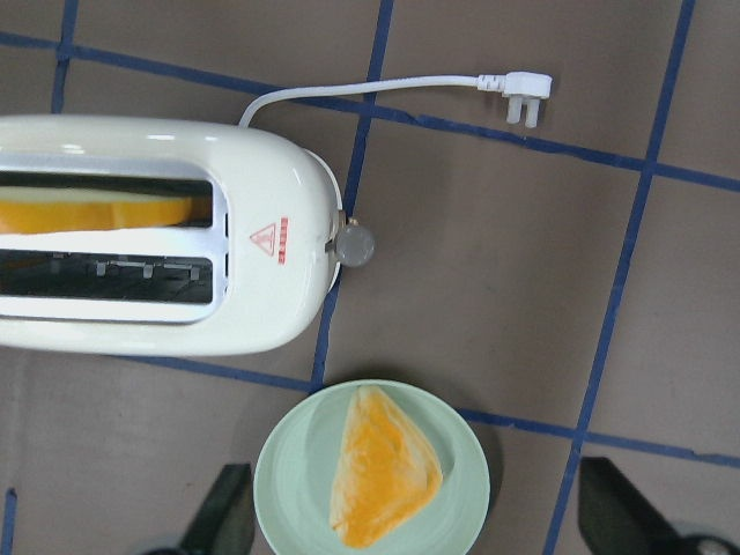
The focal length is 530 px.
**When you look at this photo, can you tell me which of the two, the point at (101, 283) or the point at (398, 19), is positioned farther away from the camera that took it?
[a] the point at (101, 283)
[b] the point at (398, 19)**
[b] the point at (398, 19)

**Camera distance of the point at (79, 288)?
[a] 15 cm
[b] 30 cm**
[b] 30 cm

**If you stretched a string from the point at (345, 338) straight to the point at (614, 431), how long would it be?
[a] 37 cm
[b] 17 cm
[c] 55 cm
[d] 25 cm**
[d] 25 cm

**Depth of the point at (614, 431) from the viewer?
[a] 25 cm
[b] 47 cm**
[b] 47 cm

